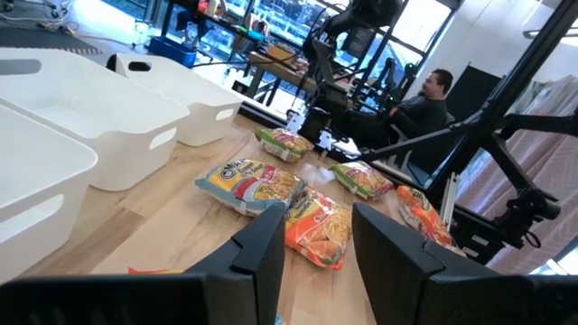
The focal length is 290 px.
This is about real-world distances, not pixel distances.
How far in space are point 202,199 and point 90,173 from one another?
0.546 feet

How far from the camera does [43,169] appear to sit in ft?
0.79

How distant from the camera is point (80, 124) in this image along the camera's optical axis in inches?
15.92

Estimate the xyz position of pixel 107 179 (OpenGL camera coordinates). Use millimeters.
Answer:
(-197, -15, -310)

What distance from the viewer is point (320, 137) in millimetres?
794

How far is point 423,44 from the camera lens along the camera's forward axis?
391.1 cm

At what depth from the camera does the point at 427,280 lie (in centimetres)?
5.8

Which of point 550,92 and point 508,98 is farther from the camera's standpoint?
point 550,92

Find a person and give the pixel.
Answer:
(424,95)

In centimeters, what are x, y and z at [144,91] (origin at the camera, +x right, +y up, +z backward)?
(-20.2, 10.2, -40.0)

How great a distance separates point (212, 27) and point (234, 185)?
342.8 cm

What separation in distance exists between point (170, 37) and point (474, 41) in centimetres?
377.7

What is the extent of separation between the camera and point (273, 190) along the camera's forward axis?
0.39 m

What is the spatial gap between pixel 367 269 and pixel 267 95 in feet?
9.86

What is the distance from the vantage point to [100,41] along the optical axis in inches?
125.88

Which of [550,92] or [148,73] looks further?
[550,92]

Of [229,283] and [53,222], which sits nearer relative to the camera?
[229,283]

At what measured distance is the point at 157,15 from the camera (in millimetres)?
3724
